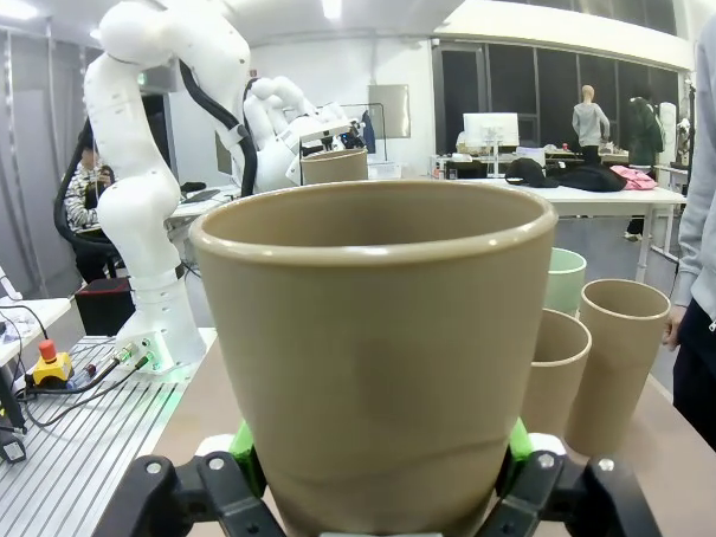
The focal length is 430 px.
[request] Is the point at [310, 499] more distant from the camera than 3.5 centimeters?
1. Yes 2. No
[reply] 1.
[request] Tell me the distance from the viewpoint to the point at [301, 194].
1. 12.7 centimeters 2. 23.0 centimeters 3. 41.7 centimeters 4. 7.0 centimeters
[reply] 1.
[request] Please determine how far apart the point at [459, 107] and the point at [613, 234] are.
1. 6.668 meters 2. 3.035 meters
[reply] 2.
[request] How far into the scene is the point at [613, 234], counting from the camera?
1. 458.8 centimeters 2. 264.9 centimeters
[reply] 1.
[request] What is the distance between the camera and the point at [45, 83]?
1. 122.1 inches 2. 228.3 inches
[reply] 1.
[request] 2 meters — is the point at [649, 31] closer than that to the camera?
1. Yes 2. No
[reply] 2.
